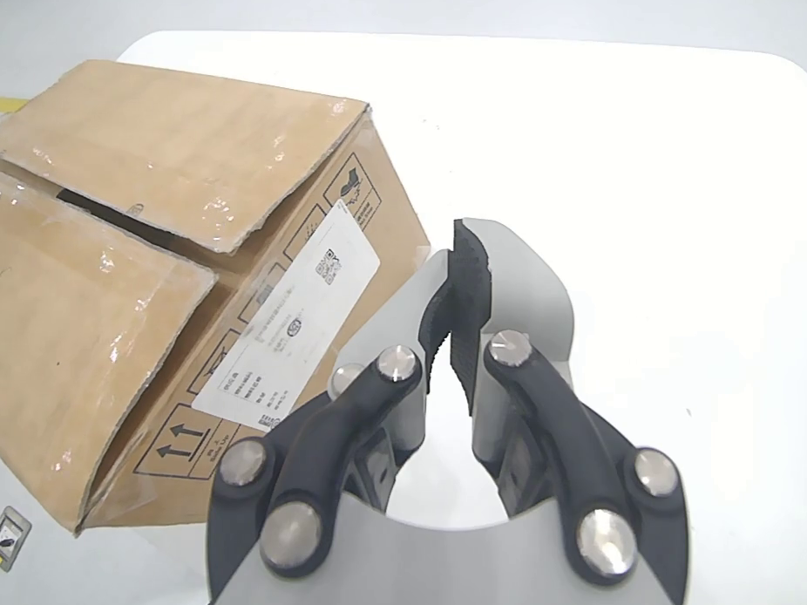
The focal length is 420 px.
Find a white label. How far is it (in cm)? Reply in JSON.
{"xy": [262, 375], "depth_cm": 23.0}
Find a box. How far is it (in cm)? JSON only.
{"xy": [127, 260], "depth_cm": 20.7}
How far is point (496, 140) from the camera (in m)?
0.425
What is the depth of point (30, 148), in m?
0.280
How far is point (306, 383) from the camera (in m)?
0.266
